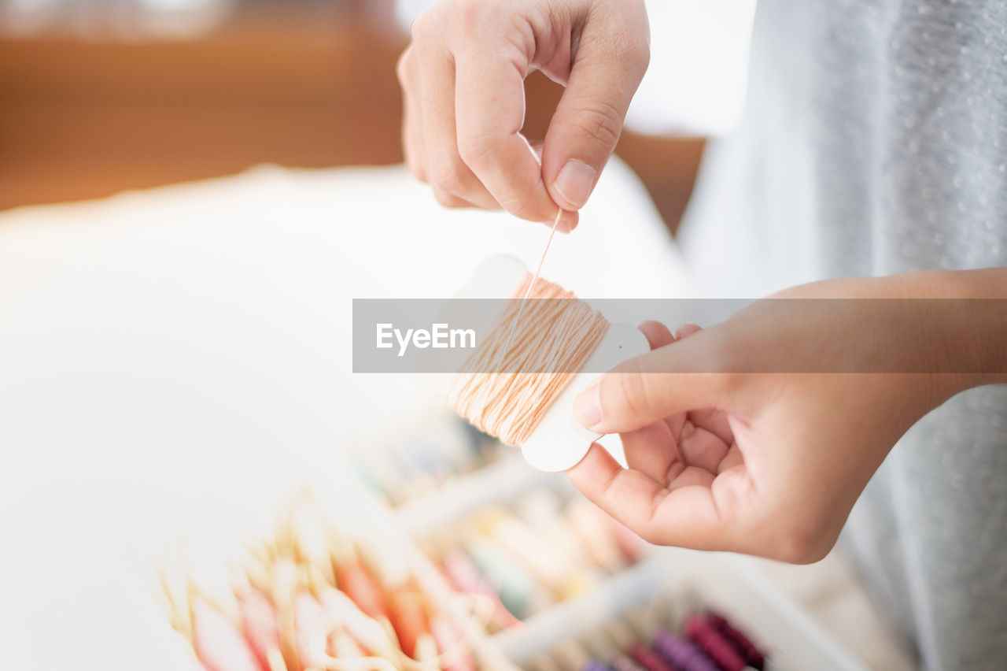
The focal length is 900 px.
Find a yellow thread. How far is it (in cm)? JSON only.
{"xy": [527, 360], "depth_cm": 17.7}
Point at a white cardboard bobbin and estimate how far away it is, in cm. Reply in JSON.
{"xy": [559, 416], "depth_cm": 17.3}
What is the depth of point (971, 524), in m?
0.19
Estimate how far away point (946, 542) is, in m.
0.20
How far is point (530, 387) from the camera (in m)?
0.17
